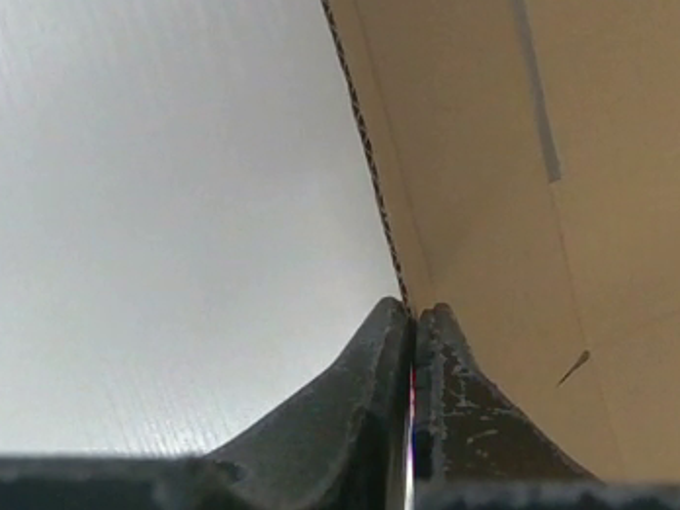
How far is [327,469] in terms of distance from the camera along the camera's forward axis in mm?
78

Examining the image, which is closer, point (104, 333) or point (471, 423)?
point (471, 423)

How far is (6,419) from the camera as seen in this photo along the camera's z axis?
27.7 cm

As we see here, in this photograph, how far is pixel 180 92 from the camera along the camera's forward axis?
0.874 feet

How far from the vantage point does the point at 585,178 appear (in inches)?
9.82

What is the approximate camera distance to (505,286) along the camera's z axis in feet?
0.832

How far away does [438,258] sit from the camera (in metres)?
0.251

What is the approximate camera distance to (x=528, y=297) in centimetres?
25.5

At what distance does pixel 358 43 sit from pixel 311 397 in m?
0.158

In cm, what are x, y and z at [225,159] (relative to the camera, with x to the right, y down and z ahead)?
(-3.5, -3.0, 27.0)

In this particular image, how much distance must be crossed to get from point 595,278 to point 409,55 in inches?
3.53

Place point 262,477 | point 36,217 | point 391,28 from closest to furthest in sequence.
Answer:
point 262,477, point 391,28, point 36,217

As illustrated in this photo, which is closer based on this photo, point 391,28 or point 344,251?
point 391,28

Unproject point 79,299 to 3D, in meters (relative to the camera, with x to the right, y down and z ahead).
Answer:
(-0.079, 0.014, 0.273)

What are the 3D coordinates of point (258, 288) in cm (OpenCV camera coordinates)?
(-2.5, 1.0, 27.6)

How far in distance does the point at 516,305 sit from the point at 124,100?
135 mm

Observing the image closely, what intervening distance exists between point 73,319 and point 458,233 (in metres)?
0.122

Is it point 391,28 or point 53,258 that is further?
point 53,258

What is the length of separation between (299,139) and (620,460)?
0.486ft

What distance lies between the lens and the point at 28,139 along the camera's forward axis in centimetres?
26.6

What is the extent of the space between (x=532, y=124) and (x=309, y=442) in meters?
0.178

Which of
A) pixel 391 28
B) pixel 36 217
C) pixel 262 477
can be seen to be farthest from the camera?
pixel 36 217

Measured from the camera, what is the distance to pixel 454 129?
24.3cm
